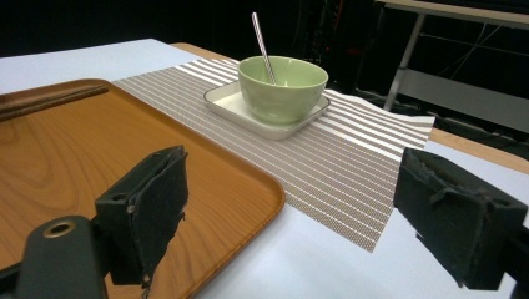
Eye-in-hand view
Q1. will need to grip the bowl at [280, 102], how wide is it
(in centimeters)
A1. Approx. 10.1 centimeters

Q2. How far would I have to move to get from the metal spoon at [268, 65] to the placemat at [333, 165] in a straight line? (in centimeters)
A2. Approx. 18.2 centimeters

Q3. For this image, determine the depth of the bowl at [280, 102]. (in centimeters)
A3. Approx. 32.7 centimeters

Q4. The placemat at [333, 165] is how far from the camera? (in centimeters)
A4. Approx. 30.8 centimeters

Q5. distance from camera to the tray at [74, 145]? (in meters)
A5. Approx. 0.291 meters

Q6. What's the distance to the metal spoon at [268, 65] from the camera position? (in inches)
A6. Approx. 15.6 inches

